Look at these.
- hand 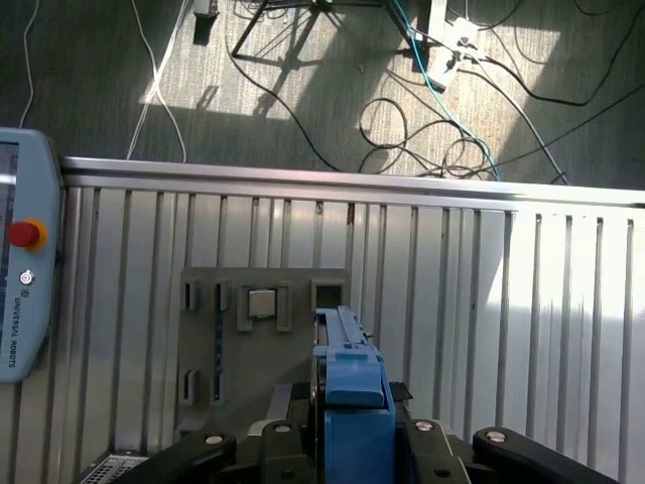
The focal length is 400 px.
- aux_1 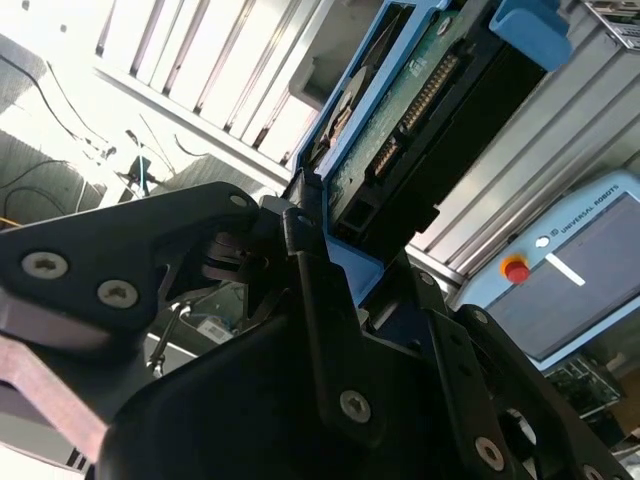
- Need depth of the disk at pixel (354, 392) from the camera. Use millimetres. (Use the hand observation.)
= 119
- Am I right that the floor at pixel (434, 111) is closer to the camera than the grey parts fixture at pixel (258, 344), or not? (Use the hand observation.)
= No
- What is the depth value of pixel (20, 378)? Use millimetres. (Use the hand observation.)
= 460
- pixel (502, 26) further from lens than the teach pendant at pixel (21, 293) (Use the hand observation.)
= Yes
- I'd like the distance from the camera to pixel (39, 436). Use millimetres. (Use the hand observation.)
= 487
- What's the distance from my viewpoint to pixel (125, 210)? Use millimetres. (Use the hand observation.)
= 500
